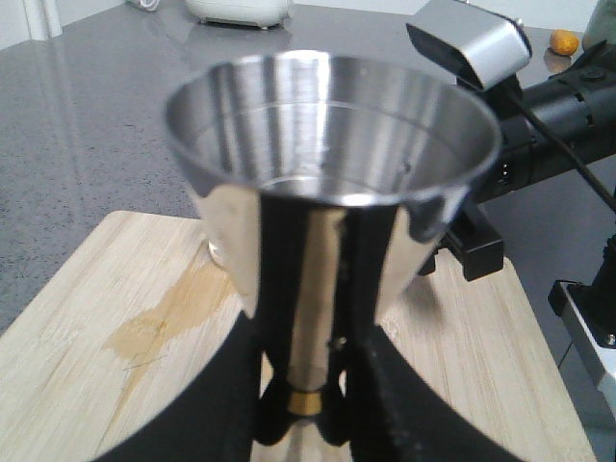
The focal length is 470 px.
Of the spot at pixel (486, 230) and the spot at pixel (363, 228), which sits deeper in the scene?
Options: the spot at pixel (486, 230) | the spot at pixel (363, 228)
the spot at pixel (486, 230)
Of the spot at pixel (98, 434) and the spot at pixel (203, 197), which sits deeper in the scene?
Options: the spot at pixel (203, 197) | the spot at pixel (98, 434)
the spot at pixel (98, 434)
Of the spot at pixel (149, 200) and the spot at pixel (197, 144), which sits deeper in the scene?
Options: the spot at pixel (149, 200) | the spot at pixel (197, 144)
the spot at pixel (149, 200)
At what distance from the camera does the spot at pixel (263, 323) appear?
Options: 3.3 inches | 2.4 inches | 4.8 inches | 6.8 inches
3.3 inches
